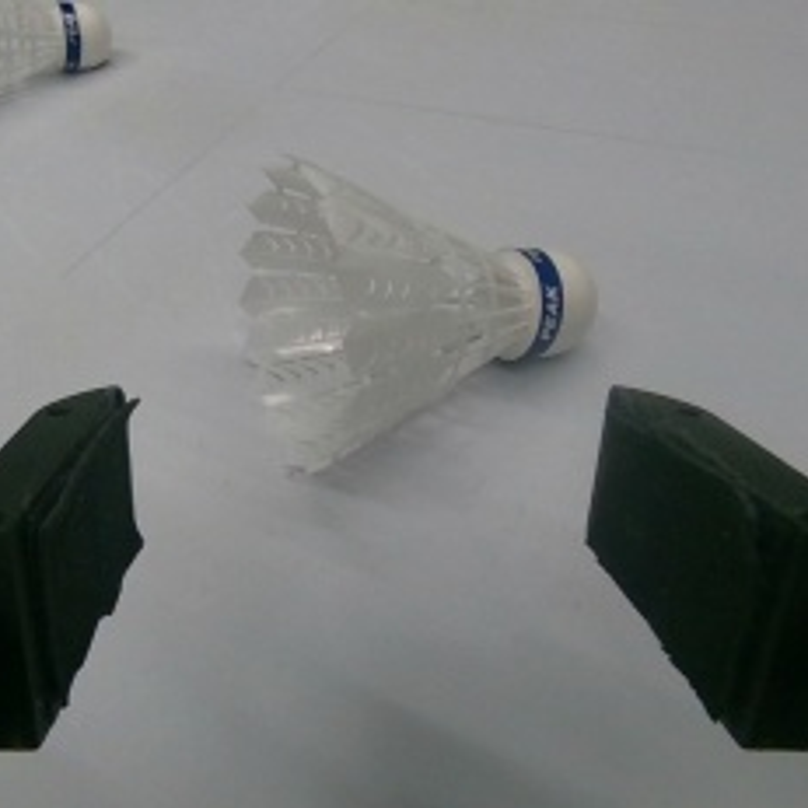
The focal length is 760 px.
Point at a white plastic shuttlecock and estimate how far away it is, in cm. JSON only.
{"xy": [383, 306], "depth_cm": 14.0}
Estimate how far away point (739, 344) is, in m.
0.19
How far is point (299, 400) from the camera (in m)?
0.18
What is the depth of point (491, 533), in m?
0.15
